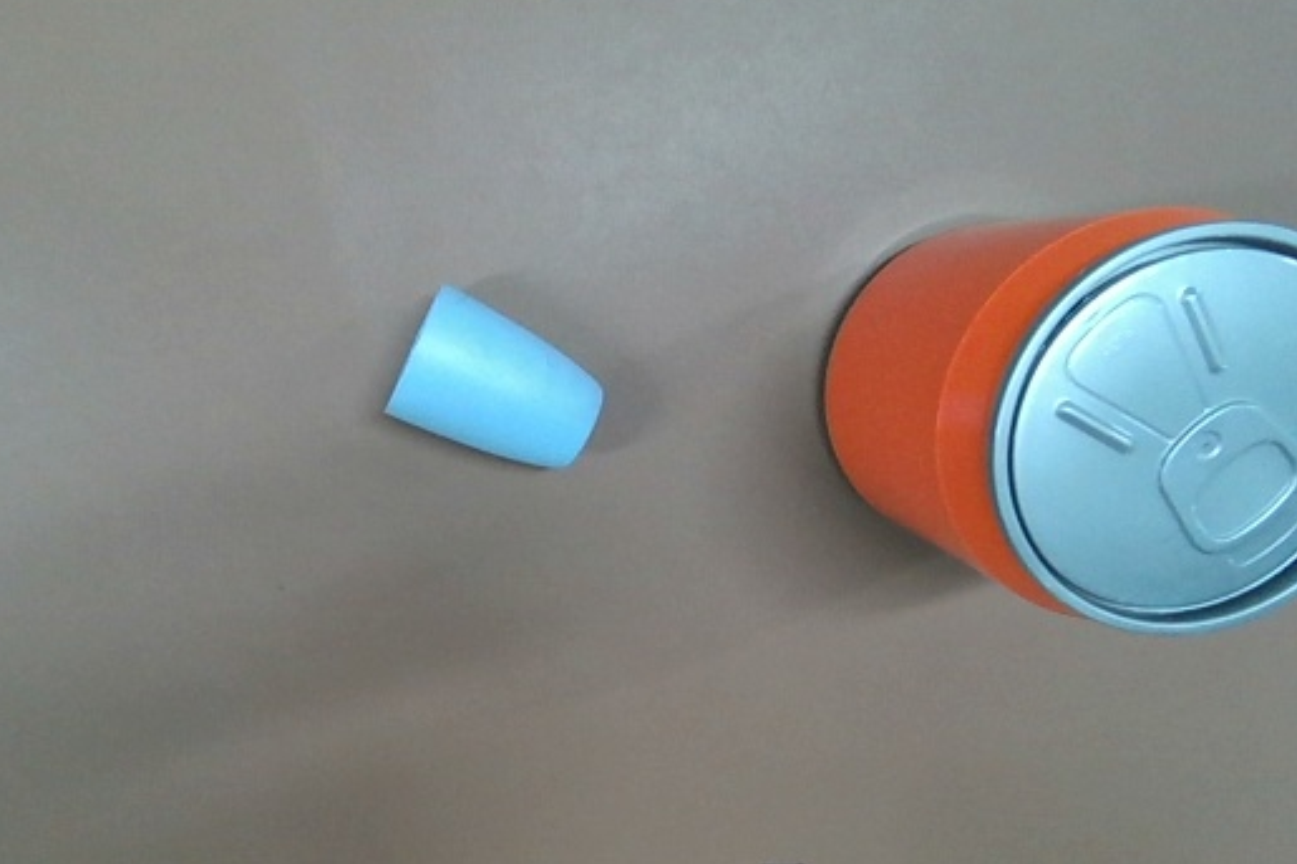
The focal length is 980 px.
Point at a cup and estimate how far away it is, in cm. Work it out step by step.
Pixel: (489, 381)
Edges: (412, 347), (592, 431)
Apparent size = sqrt((592 - 412)^2 + (431 - 347)^2) = 199 px
True size: about 10.7 cm
Depth = focal length * true size / apparent size = 980 * 10.7 / 199 = 52.7 cm
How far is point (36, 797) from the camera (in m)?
0.645
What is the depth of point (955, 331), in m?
0.419
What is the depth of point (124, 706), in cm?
62.8
